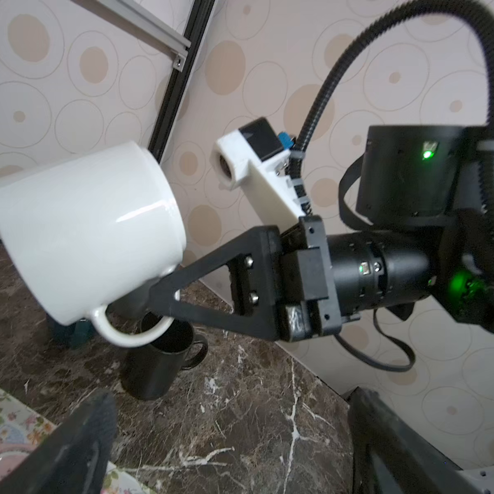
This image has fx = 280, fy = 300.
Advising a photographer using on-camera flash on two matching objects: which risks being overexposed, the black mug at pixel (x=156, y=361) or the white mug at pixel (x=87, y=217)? The white mug
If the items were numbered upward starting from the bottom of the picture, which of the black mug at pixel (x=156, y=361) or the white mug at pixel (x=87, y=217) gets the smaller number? The black mug
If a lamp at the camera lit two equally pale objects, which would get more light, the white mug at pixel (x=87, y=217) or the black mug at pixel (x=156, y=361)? The white mug
